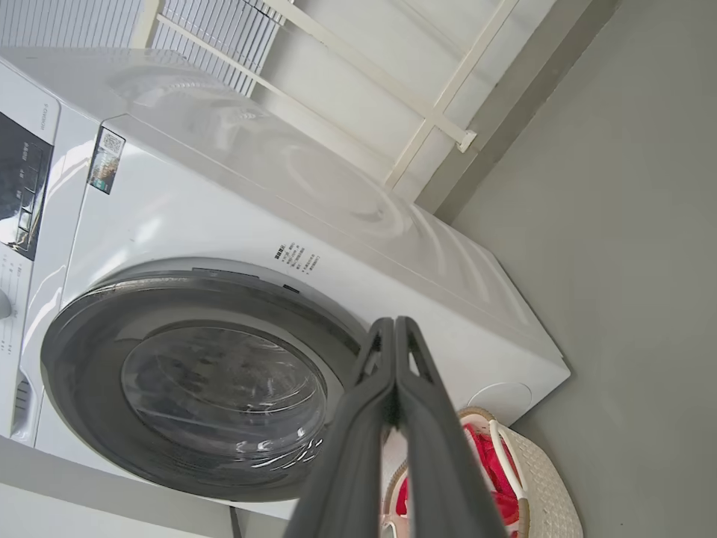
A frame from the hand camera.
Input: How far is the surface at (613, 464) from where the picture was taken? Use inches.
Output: 18.0
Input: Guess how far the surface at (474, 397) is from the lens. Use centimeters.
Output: 57.0
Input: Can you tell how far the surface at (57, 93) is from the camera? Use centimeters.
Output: 38.2
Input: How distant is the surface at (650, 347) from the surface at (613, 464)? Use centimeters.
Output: 17.5
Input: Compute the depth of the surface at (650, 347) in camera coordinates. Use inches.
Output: 19.3
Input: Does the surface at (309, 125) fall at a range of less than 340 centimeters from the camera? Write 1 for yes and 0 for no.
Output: 1
